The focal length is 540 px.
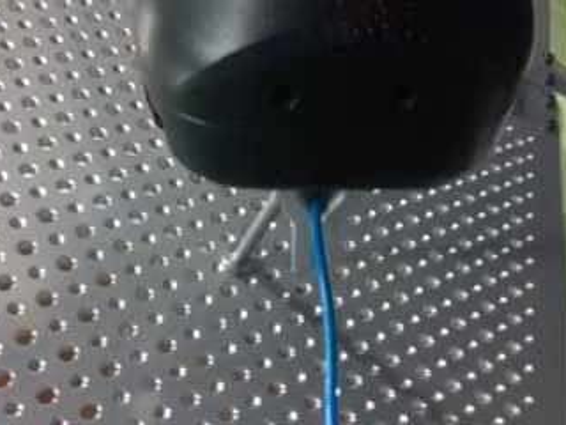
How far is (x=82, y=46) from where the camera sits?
1.093ft

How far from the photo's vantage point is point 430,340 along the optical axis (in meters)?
0.32

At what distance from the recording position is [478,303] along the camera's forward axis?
0.34 metres

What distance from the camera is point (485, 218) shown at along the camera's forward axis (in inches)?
15.09

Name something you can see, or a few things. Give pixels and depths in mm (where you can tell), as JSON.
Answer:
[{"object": "upright post", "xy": [252, 239], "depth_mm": 274}, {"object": "limp blue cable", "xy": [322, 310]}]

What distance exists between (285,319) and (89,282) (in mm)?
104

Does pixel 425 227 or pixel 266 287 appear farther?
pixel 425 227

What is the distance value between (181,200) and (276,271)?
0.07 metres

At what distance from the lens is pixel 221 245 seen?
30.1 centimetres

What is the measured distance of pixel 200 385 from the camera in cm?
26.0

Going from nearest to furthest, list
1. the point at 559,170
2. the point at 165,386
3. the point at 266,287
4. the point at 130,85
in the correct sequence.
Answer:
the point at 165,386, the point at 266,287, the point at 130,85, the point at 559,170

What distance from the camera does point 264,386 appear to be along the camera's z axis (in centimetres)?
27.0

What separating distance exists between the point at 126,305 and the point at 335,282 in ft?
0.39

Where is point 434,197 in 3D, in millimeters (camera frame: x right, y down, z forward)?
(105, -10, 376)

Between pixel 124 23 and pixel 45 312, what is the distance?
7.82 inches

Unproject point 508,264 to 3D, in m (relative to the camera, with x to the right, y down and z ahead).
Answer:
(0.154, 0.036, 0.370)

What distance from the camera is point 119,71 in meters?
0.34

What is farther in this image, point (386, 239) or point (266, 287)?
point (386, 239)
